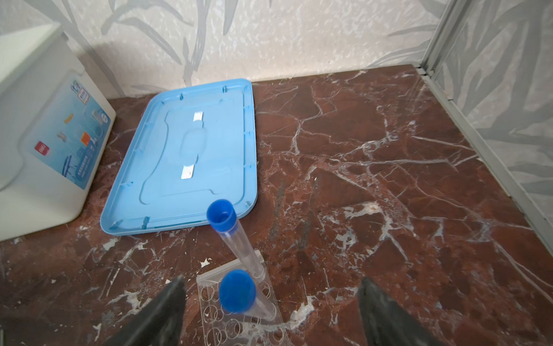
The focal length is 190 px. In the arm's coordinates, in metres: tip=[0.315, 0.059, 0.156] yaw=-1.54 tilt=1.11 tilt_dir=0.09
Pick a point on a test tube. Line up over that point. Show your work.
Test tube: at (242, 298)
Spot straight below the gripper: (284, 309)
Offset right in the picture ≈ -0.010 m
Offset up in the picture ≈ -0.006 m, after correcting for the viewing angle (in raw pixels, the point is above the landing spot)
Picture right, in the arm's axes = (cos(yaw), sin(yaw)) = (cos(-1.54), sin(-1.54)) = (0.031, -1.000)
Picture up, in the arm's axes = (-sin(yaw), cos(yaw)) = (1.000, 0.031)
Move = offset right × picture right + offset up × picture up = -0.010 × (0.031, -1.000) + (-0.006) × (1.000, 0.031) = (-0.006, 0.010) m
New position = tip + move = (0.315, 0.059) + (-0.006, 0.010) = (0.309, 0.069) m
Distance to move = √((-0.006)² + 0.010²) = 0.012 m
Lined up before the move (within 0.02 m)? 0.012 < 0.02, so yes
